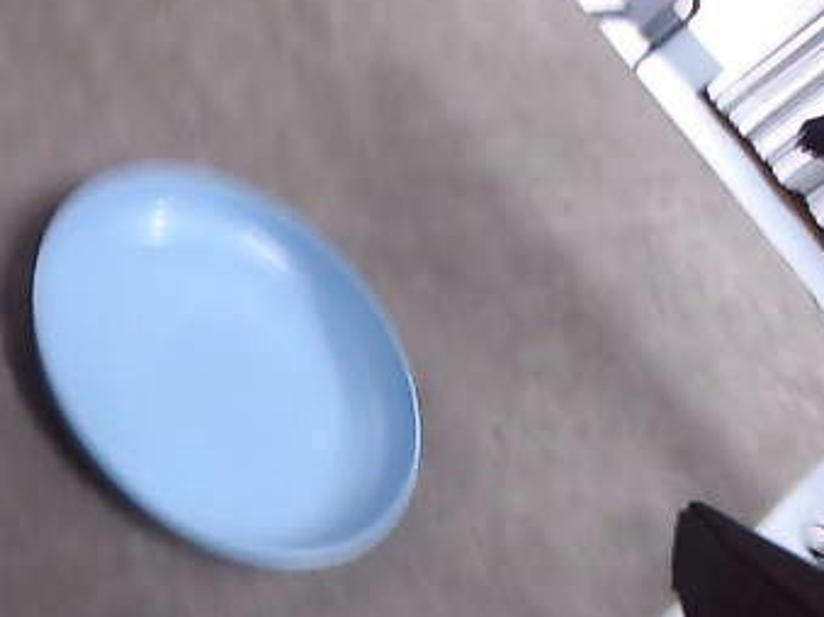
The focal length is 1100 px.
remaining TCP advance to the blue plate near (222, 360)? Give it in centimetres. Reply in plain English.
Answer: The forward offset of the blue plate near (222, 360) from the gripper's fingertips along the gripper's pointing direction is 35.8 cm.
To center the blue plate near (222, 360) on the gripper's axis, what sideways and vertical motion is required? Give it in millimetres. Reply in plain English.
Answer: Aligning the claw with the blue plate near (222, 360) in the end effector's frame takes 24 mm to the left and 144 mm down.
